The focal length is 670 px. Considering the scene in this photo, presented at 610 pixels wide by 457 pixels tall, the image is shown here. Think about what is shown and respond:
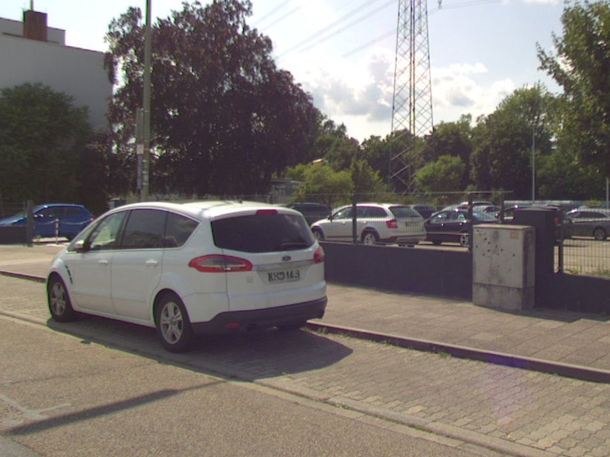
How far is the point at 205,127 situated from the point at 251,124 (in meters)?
7.93

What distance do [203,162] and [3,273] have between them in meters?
26.4

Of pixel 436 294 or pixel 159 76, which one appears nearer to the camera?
pixel 436 294

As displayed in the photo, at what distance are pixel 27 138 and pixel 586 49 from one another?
39.9 meters

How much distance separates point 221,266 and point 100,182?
39.8m

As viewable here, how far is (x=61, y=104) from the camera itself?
45387 millimetres

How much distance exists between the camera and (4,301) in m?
11.6

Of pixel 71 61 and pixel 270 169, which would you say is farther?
pixel 71 61

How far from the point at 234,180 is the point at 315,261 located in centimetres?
3787

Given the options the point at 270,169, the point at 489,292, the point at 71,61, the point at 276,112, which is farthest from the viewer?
the point at 71,61

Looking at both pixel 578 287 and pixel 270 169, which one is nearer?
pixel 578 287

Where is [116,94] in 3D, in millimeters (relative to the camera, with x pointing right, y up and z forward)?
(-11772, 8326, 43243)

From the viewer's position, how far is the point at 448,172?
2649 inches

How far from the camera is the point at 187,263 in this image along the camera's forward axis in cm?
720

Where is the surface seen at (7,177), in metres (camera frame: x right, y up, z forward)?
(-17.80, 3.06, 42.15)

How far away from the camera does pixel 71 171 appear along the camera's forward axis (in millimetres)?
44929

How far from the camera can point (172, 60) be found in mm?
41414

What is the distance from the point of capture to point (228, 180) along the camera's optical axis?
141 feet

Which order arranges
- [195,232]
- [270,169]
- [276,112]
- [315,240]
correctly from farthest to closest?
[270,169], [276,112], [315,240], [195,232]

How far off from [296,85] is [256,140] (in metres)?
4.68

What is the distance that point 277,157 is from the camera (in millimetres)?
42317

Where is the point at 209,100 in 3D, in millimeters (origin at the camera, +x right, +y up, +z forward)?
(-5512, 7304, 39558)

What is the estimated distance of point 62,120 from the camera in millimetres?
44765
